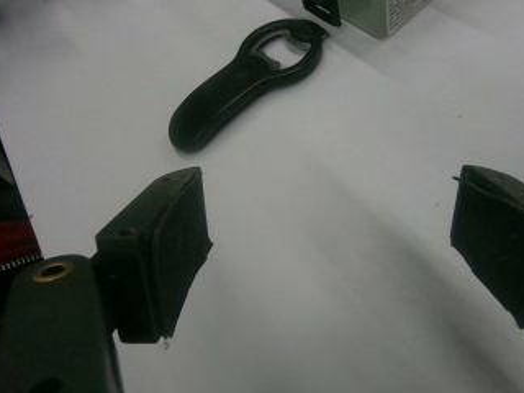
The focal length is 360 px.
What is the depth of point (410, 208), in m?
0.140
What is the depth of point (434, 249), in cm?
13.1
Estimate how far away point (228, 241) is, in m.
0.154
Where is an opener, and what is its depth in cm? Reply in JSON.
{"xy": [239, 77], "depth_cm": 18.3}
